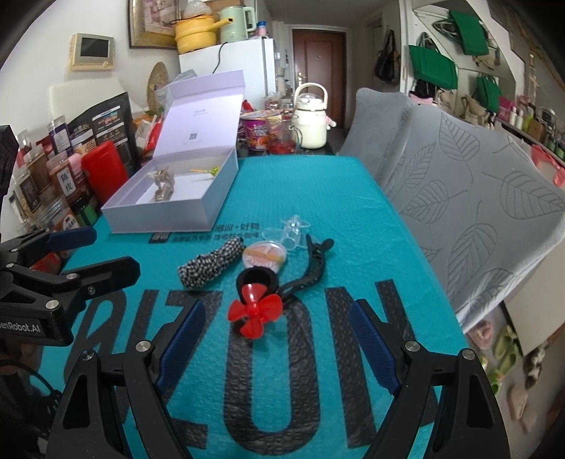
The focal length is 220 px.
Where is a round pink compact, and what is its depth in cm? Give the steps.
Position in the image: (264, 255)
Edge pixels: (243, 251), (286, 259)
Span in pixels = sqrt((286 - 243)**2 + (259 - 251)**2) = 44 px
True span ~ 5.3 cm
Distance from the camera = focal length * true span / span in pixels = 220 * 5.3 / 44 = 26.5 cm
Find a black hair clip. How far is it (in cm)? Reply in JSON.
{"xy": [311, 268], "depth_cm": 23.9}
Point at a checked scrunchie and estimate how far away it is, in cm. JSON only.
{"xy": [208, 265], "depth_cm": 23.4}
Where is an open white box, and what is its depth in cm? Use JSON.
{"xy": [170, 215], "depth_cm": 30.4}
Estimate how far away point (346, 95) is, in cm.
300.1
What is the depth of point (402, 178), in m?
0.45
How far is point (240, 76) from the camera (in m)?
0.45
